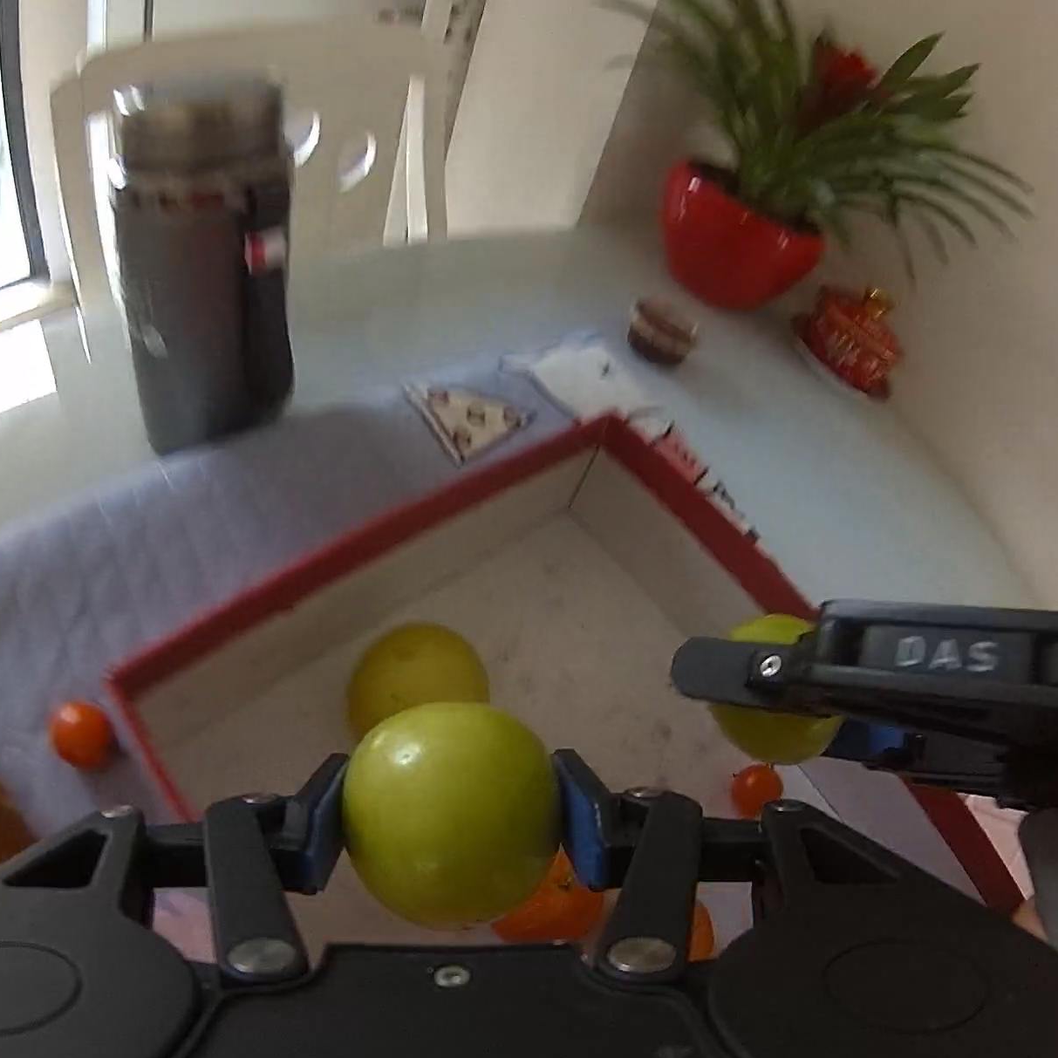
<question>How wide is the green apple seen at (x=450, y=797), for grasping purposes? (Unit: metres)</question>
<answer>I'd put it at 0.042 metres.</answer>
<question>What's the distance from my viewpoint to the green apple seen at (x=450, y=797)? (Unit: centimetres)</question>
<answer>Roughly 11.2 centimetres.</answer>
